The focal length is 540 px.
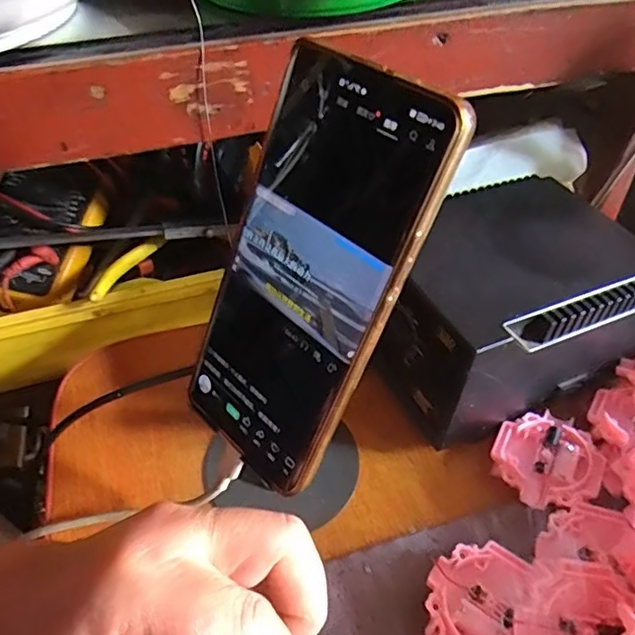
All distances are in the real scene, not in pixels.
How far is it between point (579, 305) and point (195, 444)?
0.708ft

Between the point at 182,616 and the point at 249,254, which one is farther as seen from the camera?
the point at 249,254

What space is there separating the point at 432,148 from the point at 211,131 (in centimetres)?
15.8

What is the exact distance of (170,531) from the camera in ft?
0.581

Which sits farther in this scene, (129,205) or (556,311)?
(129,205)

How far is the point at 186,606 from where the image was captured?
0.516ft

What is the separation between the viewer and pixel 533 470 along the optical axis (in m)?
0.282

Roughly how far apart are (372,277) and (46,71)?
0.183 meters

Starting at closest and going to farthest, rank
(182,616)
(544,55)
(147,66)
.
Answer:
1. (182,616)
2. (147,66)
3. (544,55)

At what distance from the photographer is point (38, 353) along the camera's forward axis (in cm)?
38.9

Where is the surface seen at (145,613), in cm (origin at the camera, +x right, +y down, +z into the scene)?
(-5.0, 8.5, 15.6)

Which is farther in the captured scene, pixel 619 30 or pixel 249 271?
pixel 619 30

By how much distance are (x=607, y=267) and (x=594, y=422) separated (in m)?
0.083

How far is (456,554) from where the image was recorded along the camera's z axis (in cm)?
24.7

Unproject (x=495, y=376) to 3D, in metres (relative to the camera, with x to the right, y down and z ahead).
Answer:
(0.085, 0.028, 0.258)

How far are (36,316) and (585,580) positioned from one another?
34.5 cm

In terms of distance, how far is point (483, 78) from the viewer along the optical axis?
0.314m

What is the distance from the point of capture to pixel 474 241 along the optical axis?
29.3cm

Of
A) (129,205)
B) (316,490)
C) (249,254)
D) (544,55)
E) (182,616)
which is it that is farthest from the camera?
(129,205)

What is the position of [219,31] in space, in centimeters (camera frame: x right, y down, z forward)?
(-4.7, -13.8, 26.1)

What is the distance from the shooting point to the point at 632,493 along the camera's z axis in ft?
0.827

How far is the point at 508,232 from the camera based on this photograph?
0.302m

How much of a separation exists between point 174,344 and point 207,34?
0.625 feet
